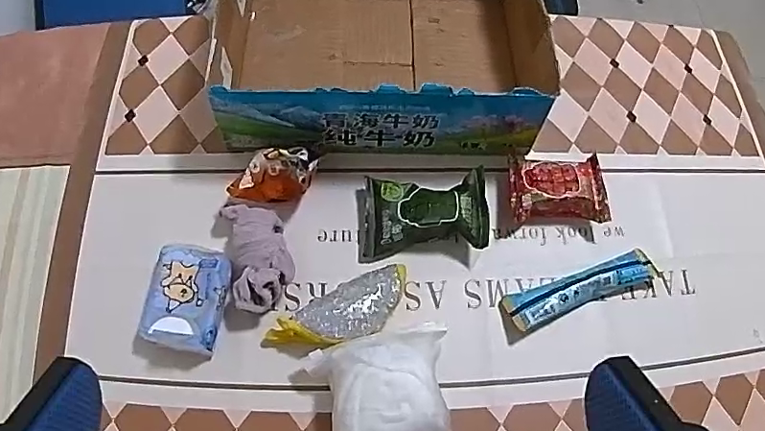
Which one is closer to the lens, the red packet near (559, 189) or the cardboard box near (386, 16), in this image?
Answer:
red packet
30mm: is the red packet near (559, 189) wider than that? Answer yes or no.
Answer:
Yes
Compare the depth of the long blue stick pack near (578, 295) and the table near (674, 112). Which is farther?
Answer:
table
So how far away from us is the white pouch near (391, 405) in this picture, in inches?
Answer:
18.0
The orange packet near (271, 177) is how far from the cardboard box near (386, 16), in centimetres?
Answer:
28.1
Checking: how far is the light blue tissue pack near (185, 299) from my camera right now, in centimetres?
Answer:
53.0
